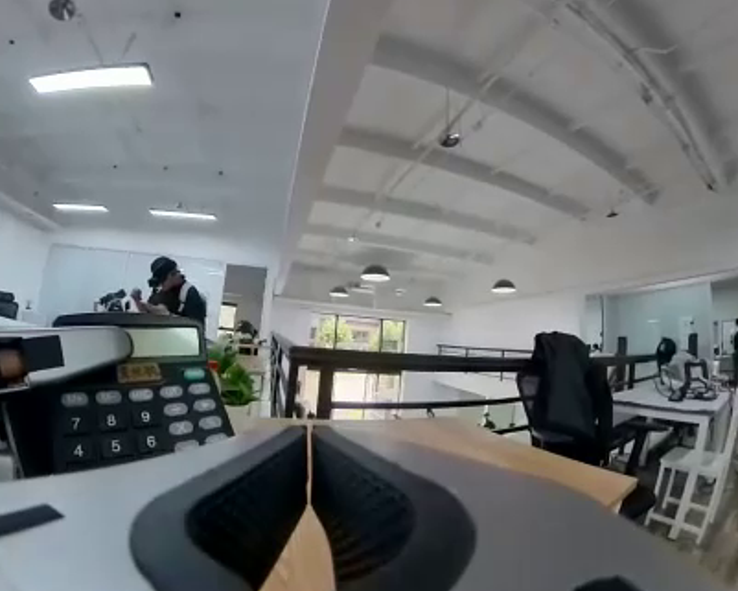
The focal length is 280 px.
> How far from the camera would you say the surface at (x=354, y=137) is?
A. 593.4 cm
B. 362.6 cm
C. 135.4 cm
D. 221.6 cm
B.
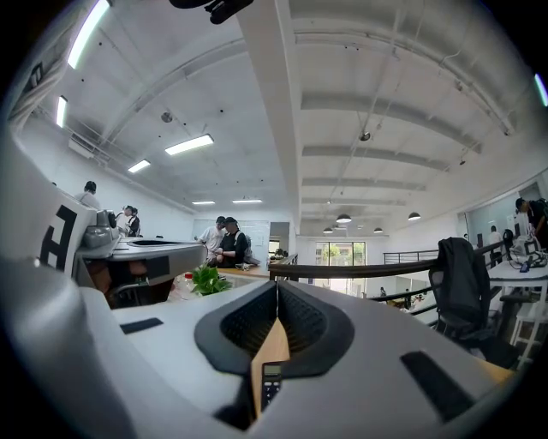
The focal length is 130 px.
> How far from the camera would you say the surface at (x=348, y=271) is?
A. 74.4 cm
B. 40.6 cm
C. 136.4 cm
A.
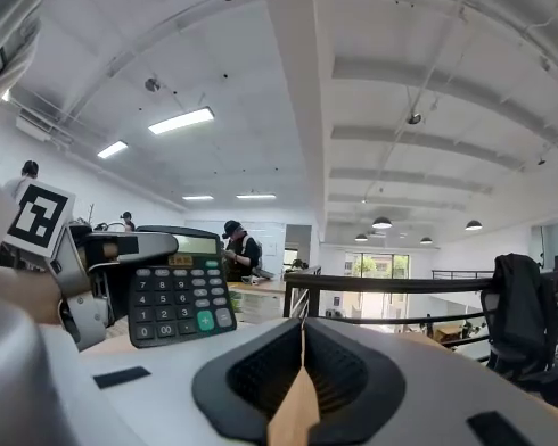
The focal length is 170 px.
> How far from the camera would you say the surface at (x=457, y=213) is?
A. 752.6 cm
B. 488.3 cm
B.
